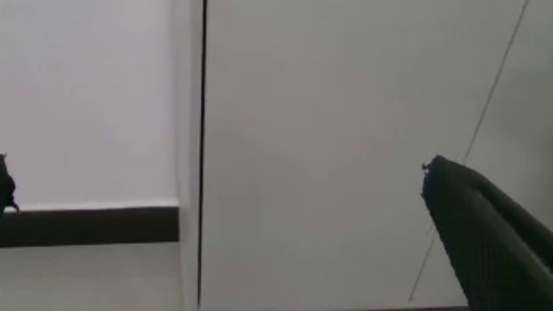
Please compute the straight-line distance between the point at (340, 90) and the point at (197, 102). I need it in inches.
3.8in

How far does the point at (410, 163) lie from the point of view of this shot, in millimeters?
433mm

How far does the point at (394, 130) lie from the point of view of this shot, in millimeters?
412mm

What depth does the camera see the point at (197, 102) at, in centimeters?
36.6cm

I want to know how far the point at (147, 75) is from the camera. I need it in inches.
22.6in

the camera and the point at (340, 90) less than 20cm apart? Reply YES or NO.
NO

